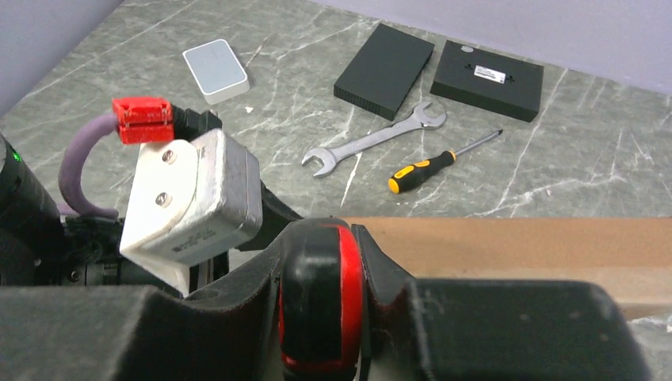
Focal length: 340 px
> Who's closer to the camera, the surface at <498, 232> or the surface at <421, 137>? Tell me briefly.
the surface at <498, 232>
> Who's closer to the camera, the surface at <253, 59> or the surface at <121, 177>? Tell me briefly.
the surface at <121, 177>
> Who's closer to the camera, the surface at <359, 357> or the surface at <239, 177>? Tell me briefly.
the surface at <359, 357>
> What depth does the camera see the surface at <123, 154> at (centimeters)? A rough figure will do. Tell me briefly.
47cm from the camera.
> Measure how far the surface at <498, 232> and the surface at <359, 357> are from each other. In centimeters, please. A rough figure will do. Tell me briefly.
roughly 18cm
